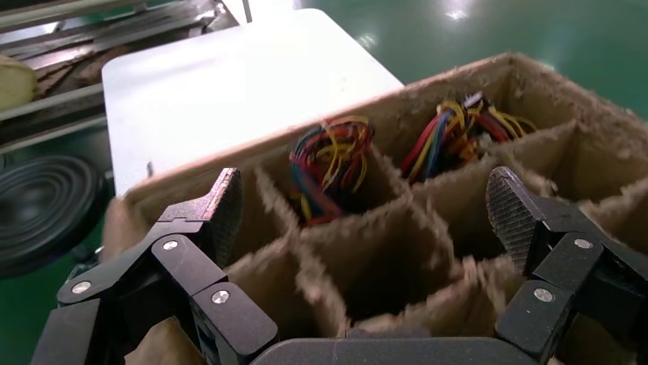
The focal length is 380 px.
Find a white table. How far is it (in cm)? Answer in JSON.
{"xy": [227, 75], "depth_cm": 87.5}
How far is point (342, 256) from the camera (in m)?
0.29
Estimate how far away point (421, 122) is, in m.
0.38
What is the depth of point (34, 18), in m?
1.02
